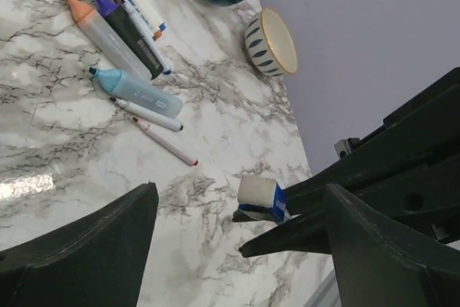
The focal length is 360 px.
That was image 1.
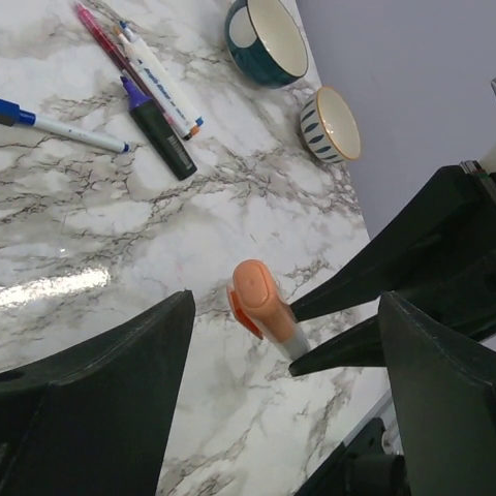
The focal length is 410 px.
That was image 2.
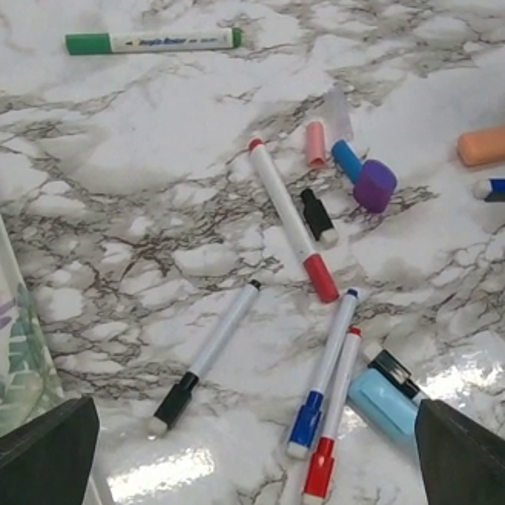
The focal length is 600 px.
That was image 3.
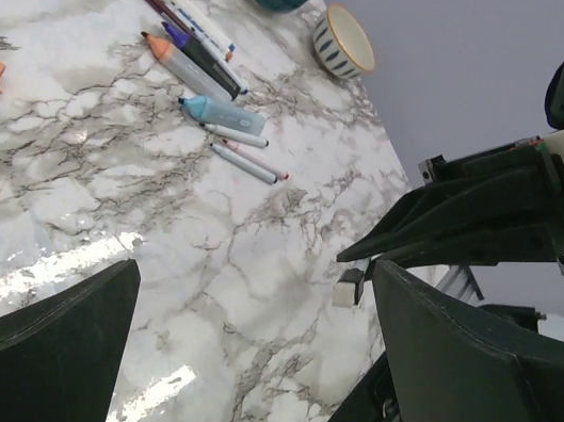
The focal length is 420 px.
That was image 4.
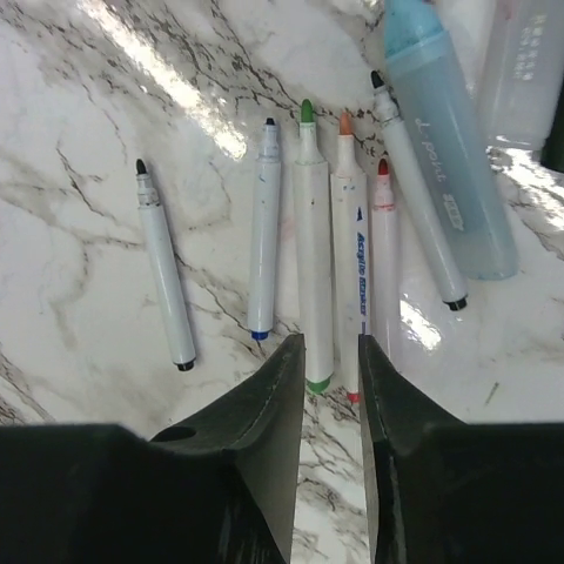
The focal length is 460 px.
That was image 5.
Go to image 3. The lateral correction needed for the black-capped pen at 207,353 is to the left.
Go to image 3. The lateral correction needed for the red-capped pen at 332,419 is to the right.
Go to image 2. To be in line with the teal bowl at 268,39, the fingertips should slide 0.034 m to the left.
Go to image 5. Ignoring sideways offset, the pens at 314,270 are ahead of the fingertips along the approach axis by 0.038 m.
